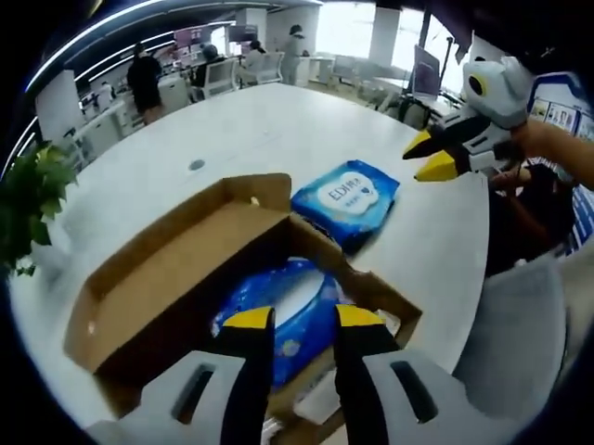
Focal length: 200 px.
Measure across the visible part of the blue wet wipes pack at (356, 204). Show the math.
Real size ≈ 11.9 cm
Edge pixels: (321, 176), (382, 225)
Size in pixels = sqrt((382 - 321)^2 + (225 - 176)^2) = 78 px
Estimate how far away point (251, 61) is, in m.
2.172
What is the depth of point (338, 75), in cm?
363.5
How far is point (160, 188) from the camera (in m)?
0.329
